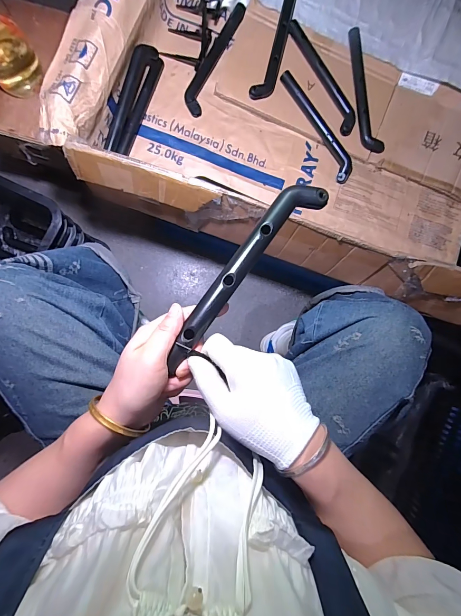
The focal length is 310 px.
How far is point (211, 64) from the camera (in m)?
0.62
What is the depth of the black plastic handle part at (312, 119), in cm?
64.3
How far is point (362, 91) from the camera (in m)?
0.62
